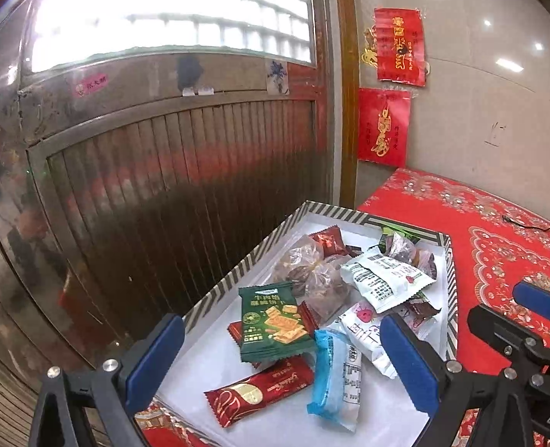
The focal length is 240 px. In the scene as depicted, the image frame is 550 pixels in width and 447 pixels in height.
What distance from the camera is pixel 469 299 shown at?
0.676 ft

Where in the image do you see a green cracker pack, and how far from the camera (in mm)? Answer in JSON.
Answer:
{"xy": [273, 322], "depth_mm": 168}

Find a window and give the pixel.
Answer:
(173,24)

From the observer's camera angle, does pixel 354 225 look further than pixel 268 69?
No

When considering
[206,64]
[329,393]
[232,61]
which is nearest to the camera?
[329,393]

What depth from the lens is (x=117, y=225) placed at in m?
0.27

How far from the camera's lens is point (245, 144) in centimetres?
42.7

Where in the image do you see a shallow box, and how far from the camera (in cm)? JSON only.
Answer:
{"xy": [223, 285], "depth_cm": 22.1}

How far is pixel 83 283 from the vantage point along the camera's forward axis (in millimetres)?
228

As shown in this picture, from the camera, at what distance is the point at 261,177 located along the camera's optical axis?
0.49 meters

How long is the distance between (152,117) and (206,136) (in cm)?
10.5

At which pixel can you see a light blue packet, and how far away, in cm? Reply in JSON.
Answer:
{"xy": [334, 377], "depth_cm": 13.3}

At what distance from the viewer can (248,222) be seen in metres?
0.49

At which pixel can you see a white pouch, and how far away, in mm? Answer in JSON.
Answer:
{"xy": [385, 278], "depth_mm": 173}

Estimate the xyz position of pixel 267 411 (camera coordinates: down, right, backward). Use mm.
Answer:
(139, -7, -135)

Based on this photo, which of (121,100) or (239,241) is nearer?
(121,100)

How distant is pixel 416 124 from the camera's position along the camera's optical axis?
60.3cm

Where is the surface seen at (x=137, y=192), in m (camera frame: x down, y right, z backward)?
(-0.047, -0.188, -0.282)

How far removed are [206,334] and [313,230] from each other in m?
0.22

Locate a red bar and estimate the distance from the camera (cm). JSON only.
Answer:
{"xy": [260, 388], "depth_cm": 14.4}

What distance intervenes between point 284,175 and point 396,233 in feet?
1.18

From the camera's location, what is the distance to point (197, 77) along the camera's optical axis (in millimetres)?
291
